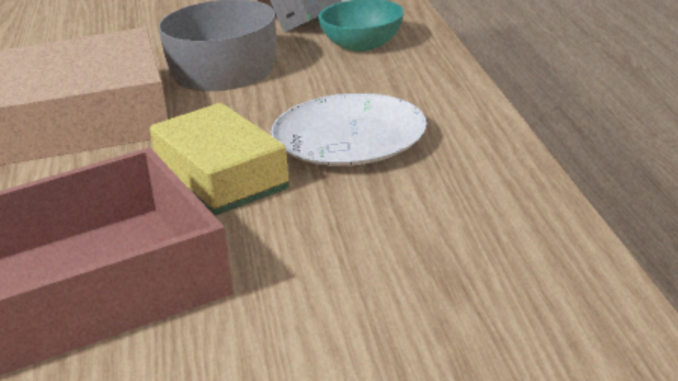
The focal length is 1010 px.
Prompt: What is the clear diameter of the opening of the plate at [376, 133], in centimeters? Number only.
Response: 13.4

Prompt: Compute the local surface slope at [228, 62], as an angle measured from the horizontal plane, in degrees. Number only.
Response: 85

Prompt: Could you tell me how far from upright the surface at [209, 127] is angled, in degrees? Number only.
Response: 90

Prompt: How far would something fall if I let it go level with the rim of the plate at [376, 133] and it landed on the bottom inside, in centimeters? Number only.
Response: 1.3

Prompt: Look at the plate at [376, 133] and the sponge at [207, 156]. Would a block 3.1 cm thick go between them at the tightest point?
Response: no

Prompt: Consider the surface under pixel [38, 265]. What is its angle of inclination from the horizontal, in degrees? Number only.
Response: 0

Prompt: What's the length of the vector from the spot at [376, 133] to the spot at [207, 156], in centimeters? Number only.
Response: 17.3

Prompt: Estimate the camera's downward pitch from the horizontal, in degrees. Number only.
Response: 29

